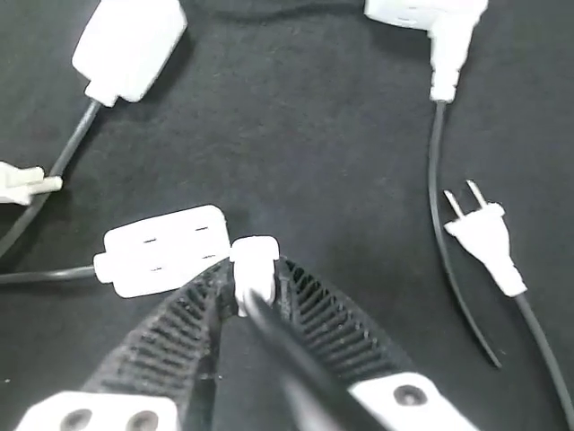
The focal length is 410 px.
Looking at this photo, what's the depth of the held plug near (254,259) in inches?
5.0 in
the depth at the spare plug near (483,235) in inches?
7.4 in
Say the depth of the point at (73,259). [inches]
7.3 in
Which object has the greater depth, the point at (442,210) or the point at (361,358)?
The point at (442,210)
What's the distance between the held plug near (254,259) and the spare plug near (483,235) in inches?
4.7 in
